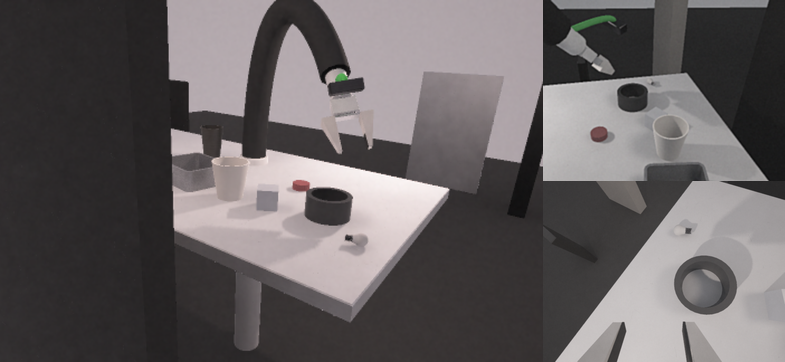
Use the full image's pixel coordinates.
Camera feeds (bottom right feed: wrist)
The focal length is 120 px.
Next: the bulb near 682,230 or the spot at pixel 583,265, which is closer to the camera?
The bulb near 682,230.
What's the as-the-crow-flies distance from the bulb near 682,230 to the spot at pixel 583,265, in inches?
Around 49.7 inches.
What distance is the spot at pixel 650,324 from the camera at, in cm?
Around 24.1 centimetres.
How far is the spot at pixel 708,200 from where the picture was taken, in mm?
Around 292 millimetres.
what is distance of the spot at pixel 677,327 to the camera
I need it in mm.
Around 230 millimetres.
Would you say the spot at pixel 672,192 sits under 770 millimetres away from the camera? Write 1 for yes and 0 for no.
0
